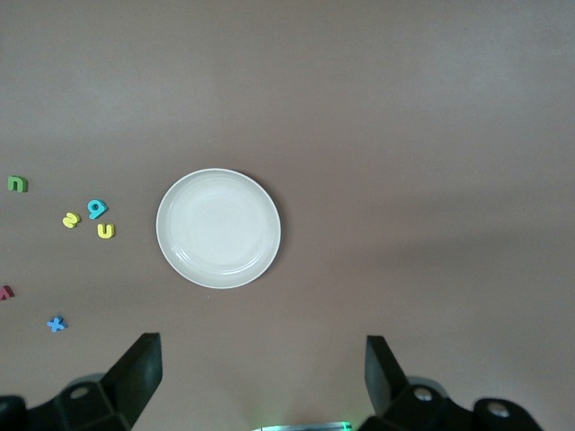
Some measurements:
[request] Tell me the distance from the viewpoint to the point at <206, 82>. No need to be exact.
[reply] Roughly 53 centimetres.
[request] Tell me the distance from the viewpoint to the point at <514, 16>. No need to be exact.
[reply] Roughly 50 centimetres.
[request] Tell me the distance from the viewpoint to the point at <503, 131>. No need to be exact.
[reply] Roughly 54 centimetres.
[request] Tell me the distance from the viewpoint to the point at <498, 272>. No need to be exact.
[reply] Roughly 59 centimetres.
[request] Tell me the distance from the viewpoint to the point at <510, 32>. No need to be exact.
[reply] Roughly 51 centimetres.
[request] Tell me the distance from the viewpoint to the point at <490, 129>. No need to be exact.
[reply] Roughly 54 centimetres.
